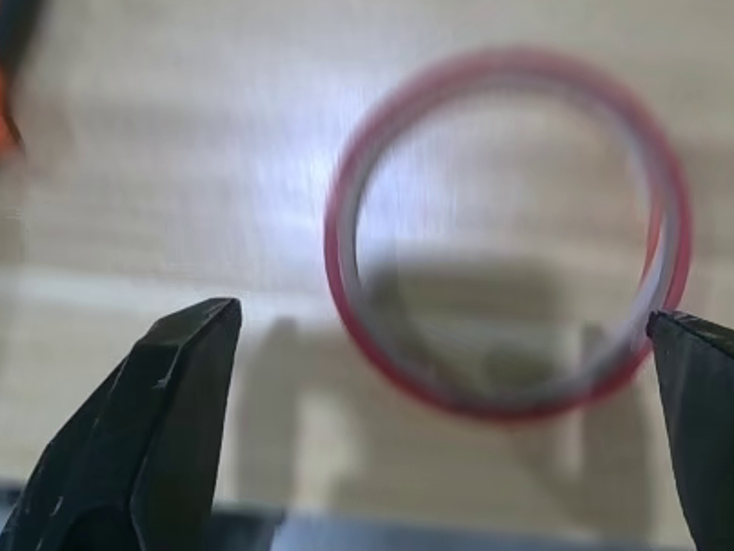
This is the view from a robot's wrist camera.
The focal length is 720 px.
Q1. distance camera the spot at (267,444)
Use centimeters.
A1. 19.8 centimeters

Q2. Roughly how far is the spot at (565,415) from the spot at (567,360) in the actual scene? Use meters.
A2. 0.015 meters

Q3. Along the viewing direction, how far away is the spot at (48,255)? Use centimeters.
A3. 20.0 centimeters

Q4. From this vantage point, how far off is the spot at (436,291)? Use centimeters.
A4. 20.0 centimeters

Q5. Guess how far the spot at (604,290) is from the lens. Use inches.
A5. 7.9 inches

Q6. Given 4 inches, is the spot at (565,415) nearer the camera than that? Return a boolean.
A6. false

